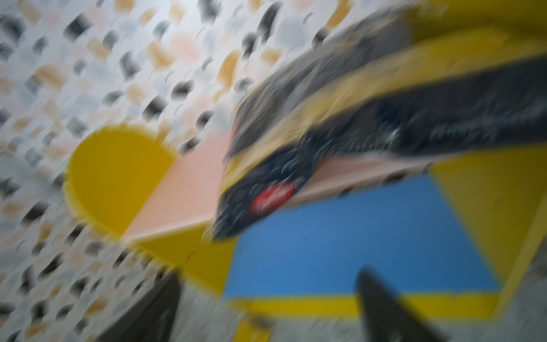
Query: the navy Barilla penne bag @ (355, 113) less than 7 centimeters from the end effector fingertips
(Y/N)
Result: N.
